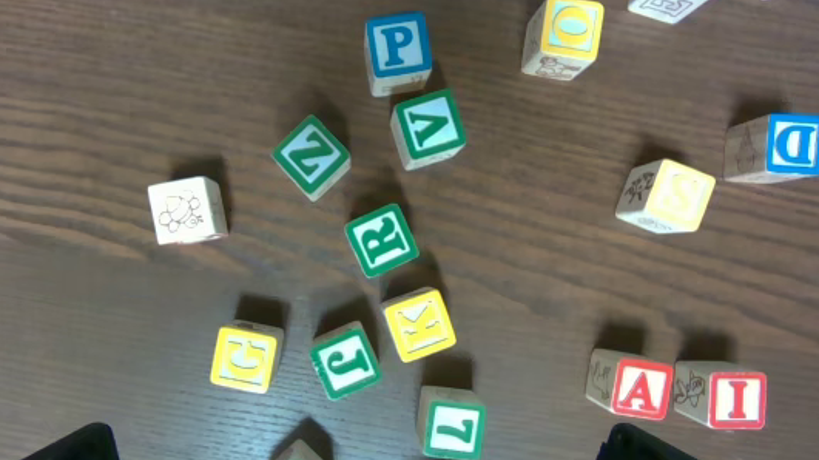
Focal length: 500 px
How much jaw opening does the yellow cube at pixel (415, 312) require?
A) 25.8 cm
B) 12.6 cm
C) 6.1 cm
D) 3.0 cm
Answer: D
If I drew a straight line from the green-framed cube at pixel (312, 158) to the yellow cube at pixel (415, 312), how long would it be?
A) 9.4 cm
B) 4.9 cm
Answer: A
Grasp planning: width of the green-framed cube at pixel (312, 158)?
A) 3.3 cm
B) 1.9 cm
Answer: A
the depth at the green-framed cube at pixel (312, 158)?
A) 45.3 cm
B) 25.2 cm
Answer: B
